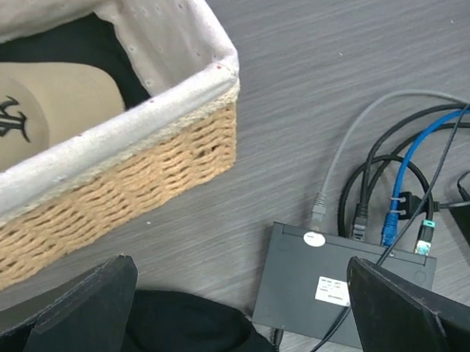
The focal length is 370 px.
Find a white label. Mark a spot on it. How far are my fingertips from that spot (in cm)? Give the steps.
Where the fingertips would meet: at (239, 263), depth ~ 14.9 cm
White label: at (332, 290), depth ~ 35.0 cm
Ahead = object depth - fingertip depth = 35.0 - 14.9 = 20.1 cm
Right of the fingertips ~ 8.3 cm
Down from the fingertips ~ 5.1 cm
Distance = sqrt(ahead**2 + right**2 + down**2) = sqrt(20.1**2 + 8.3**2 + 5.1**2) = 22.3 cm
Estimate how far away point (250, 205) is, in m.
0.402
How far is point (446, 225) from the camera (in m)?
0.410
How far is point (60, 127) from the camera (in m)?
0.339
